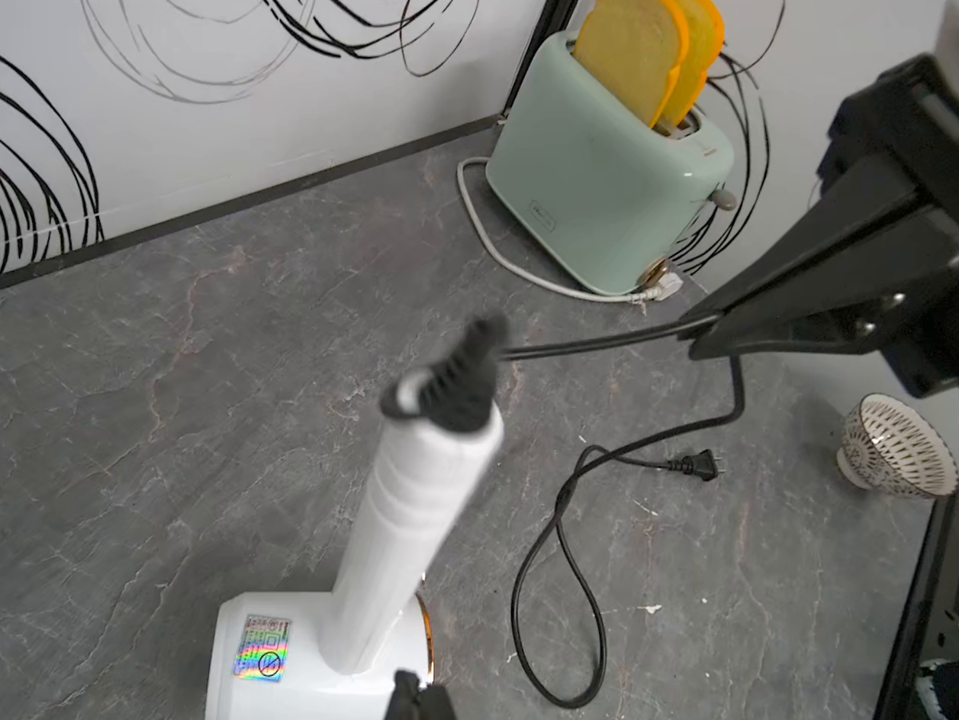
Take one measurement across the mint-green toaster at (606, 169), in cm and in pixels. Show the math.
Actual span ≈ 22.0 cm
Edge pixels: (516, 98), (682, 230)
Span in the image = √((682 - 516)² + (230 - 98)²) = 212 px
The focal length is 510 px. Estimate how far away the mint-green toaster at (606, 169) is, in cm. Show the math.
Distance from the camera = focal length × actual span / span in the image = 510 × 22.0 / 212 = 52.9 cm
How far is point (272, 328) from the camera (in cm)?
45.7
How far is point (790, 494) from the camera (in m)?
0.538
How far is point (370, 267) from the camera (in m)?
0.528
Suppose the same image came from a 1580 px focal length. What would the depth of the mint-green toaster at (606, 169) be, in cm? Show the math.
Distance from the camera = focal length × actual span / span in the image = 1580 × 22.0 / 212 = 164.0 cm
